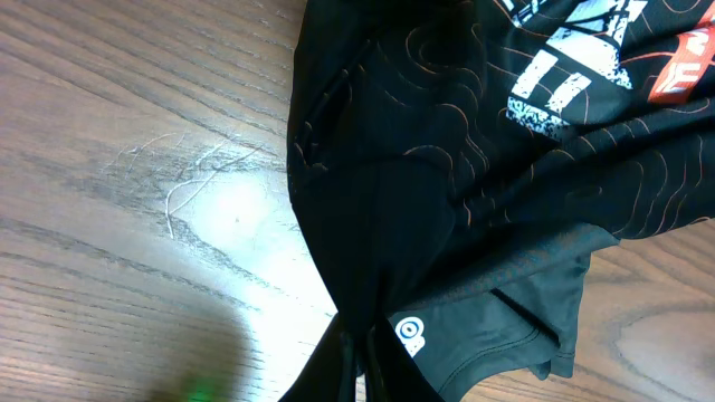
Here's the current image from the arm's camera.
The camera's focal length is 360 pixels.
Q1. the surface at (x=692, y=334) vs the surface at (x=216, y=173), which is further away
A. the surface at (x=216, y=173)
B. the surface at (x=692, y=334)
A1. B

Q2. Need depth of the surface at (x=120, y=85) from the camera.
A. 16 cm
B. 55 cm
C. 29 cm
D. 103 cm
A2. A

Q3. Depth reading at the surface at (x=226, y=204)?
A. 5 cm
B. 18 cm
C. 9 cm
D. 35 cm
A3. B

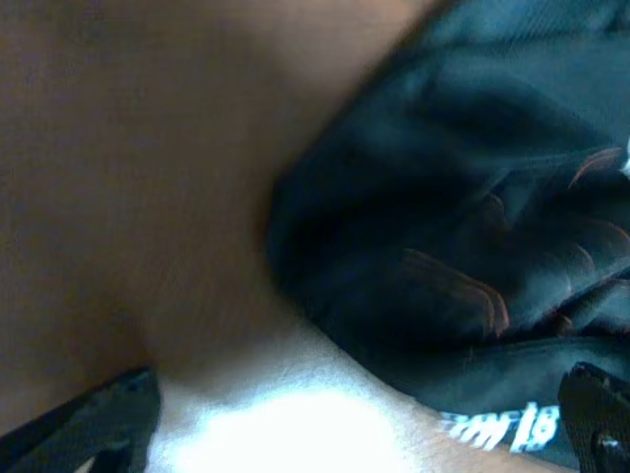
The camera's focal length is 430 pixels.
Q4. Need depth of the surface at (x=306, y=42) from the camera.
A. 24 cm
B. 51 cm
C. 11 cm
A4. C

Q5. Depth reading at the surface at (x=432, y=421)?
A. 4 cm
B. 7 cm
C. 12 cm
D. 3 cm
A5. C

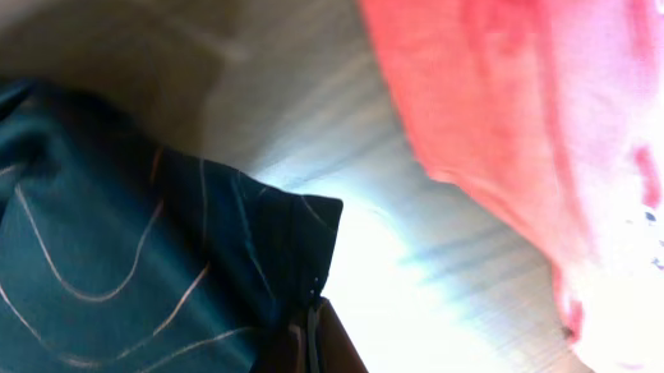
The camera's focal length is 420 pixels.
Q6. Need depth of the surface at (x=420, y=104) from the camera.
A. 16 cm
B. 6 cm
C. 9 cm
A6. A

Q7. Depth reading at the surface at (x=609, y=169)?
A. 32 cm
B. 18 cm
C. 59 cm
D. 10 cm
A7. B

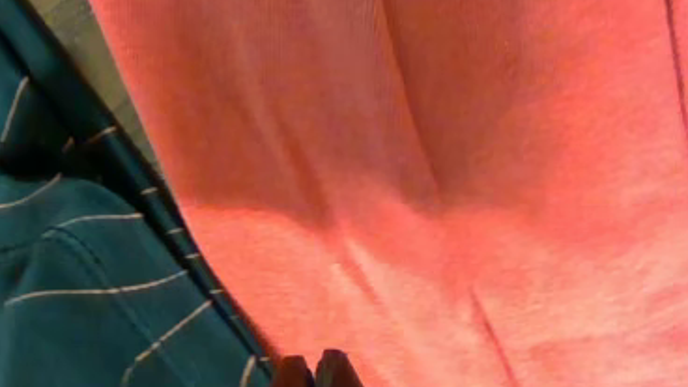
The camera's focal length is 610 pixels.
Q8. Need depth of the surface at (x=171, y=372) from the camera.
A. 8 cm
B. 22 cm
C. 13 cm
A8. C

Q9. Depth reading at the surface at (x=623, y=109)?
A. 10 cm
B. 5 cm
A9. A

